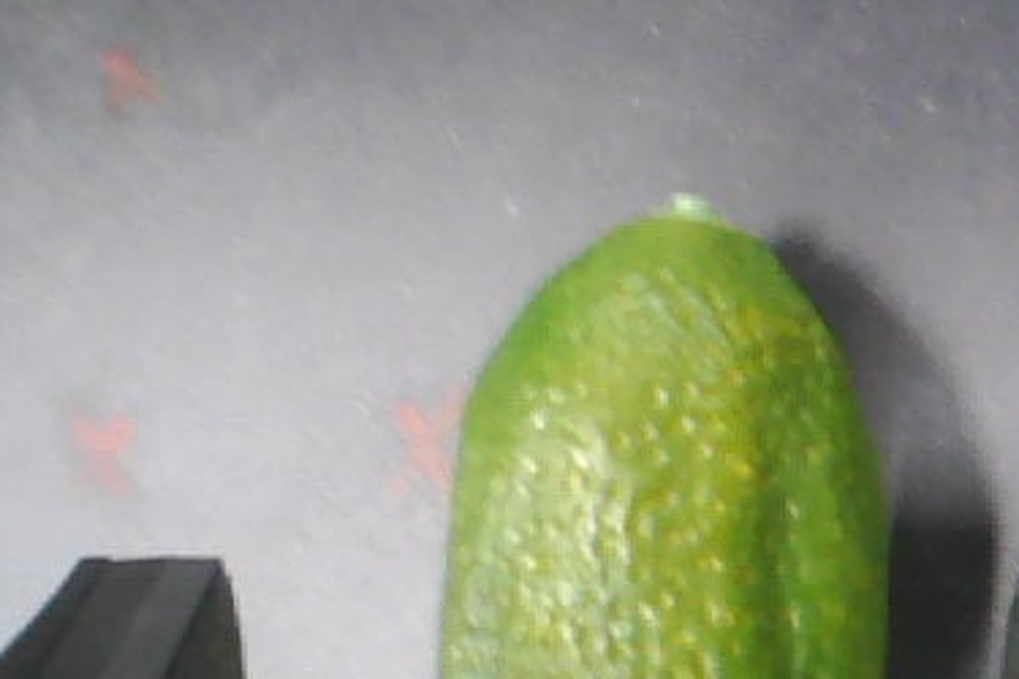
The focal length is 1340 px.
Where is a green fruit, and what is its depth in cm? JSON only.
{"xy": [661, 615], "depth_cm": 13.0}
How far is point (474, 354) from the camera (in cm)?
18.8
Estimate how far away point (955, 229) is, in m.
0.168
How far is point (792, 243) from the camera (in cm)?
17.5
